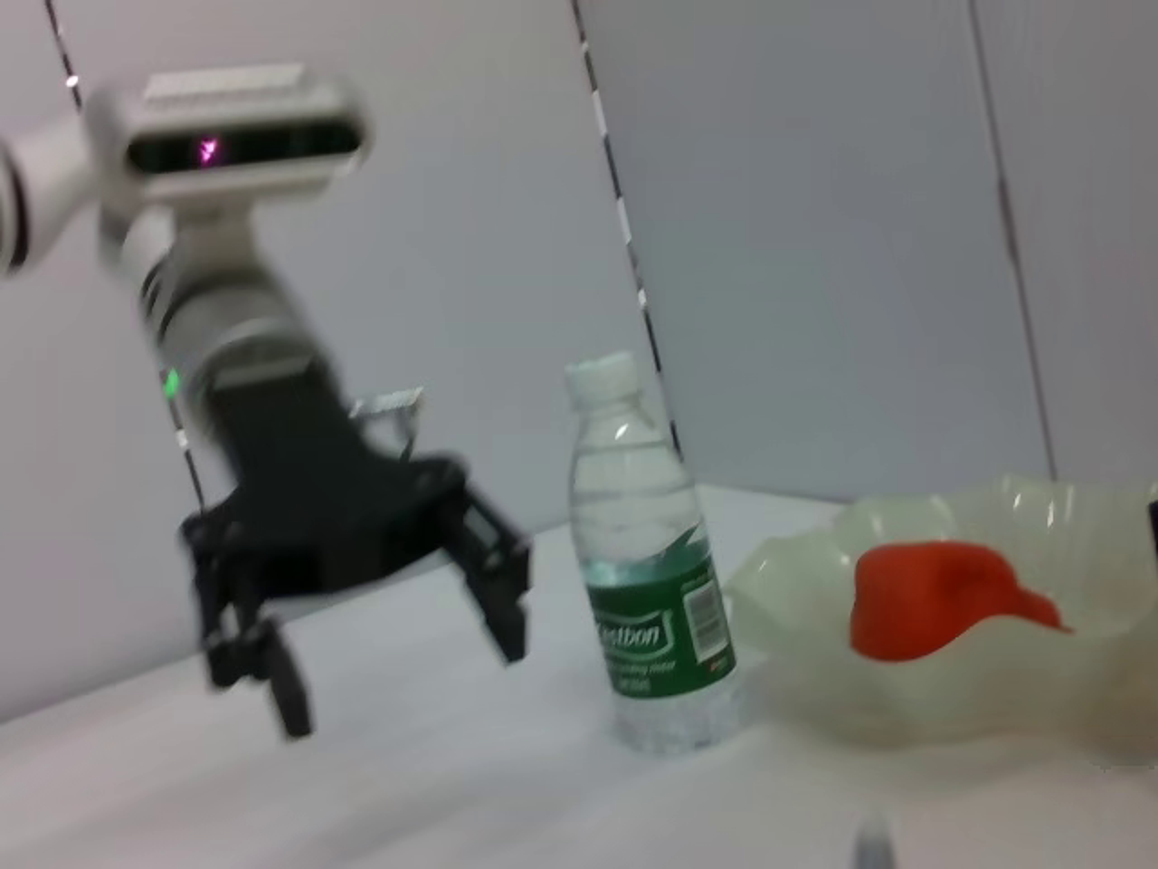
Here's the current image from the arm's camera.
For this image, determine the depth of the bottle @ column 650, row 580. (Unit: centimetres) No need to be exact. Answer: 46 centimetres.
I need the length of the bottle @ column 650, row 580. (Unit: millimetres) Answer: 175 millimetres.
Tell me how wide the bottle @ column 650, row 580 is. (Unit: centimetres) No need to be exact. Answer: 6 centimetres.
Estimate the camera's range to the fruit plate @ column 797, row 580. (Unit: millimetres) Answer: 551 millimetres.
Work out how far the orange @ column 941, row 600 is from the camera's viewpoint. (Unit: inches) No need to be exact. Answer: 18 inches.
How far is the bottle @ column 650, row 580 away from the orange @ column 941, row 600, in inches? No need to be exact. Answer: 5 inches.
